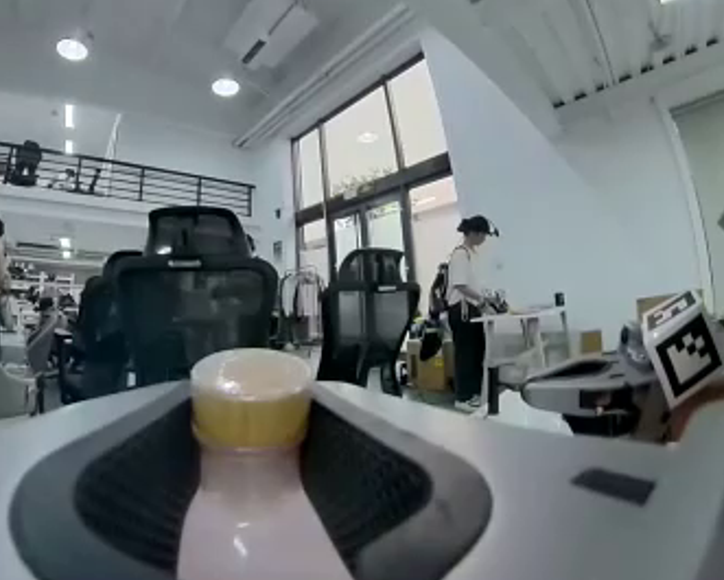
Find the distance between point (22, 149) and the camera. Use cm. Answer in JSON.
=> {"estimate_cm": 300}
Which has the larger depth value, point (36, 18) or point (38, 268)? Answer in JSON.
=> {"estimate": "point (38, 268)"}
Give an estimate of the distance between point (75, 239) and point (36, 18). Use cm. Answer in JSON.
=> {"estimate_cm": 374}
